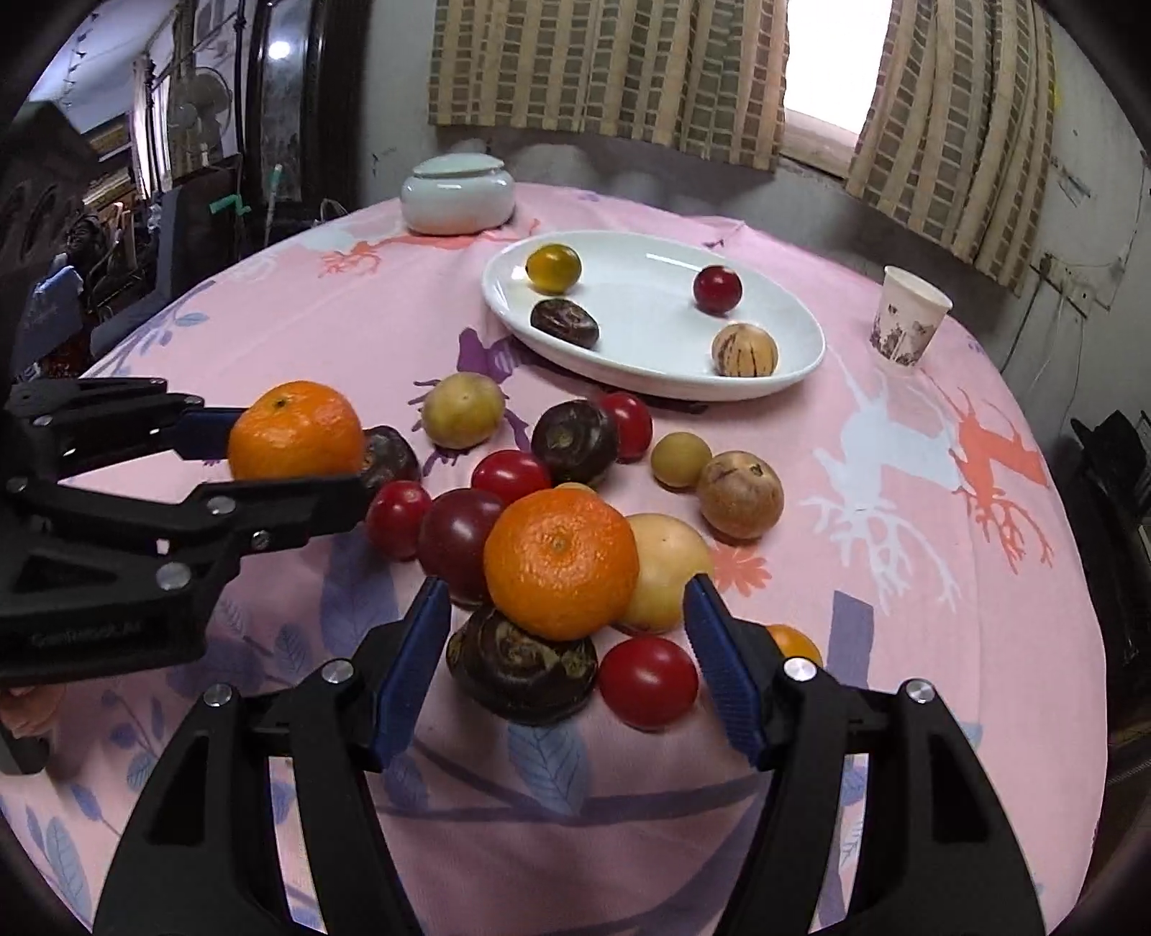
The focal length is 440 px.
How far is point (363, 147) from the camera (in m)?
1.11
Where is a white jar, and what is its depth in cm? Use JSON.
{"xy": [457, 193], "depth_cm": 39.9}
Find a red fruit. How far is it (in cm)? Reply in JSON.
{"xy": [649, 680], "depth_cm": 12.2}
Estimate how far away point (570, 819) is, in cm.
10.7
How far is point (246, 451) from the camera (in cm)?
10.1
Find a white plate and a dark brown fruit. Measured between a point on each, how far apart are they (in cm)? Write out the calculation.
White plate: at (637, 281), depth ≈ 36.0 cm
Dark brown fruit: at (577, 437), depth ≈ 18.8 cm
Gap across the image ≈ 16.1 cm
Depth gap = 36.0 - 18.8 = 17.2 cm
Distance = sqrt(gap across the image^2 + depth gap^2) = sqrt(16.1^2 + 17.2^2) = 23.6 cm
